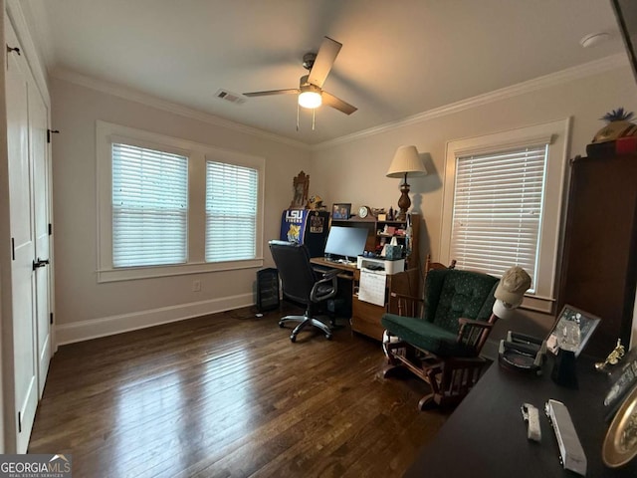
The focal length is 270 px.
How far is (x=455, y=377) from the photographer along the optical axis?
1942 mm

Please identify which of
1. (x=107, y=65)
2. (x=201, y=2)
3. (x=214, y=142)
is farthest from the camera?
(x=214, y=142)

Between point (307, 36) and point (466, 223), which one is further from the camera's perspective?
point (466, 223)

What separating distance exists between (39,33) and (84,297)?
7.25 ft

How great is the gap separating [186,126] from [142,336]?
2.43 metres

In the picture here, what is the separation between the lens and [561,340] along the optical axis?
4.09 ft

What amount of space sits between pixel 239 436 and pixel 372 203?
9.48 ft

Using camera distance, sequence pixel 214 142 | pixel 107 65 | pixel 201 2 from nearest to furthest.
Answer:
pixel 201 2
pixel 107 65
pixel 214 142

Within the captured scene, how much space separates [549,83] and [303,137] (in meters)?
2.89

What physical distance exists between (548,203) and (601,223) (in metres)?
0.64

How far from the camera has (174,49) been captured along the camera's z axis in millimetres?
2057

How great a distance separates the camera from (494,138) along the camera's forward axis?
8.48ft

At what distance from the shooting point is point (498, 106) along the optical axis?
256 centimetres

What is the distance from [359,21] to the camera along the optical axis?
5.59 ft

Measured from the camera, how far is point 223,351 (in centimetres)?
260

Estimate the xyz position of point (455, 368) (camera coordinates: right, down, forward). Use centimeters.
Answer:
(97, 92, 190)

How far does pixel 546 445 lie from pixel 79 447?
215 cm

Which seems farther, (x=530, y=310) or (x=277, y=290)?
(x=277, y=290)

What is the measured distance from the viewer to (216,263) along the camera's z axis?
361 centimetres

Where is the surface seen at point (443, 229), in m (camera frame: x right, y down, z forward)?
(1.39, -0.10, 2.96)

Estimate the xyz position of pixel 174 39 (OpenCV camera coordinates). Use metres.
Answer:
(-1.05, -1.45, 1.94)

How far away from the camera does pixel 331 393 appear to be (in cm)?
202

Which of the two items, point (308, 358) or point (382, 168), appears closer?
point (308, 358)
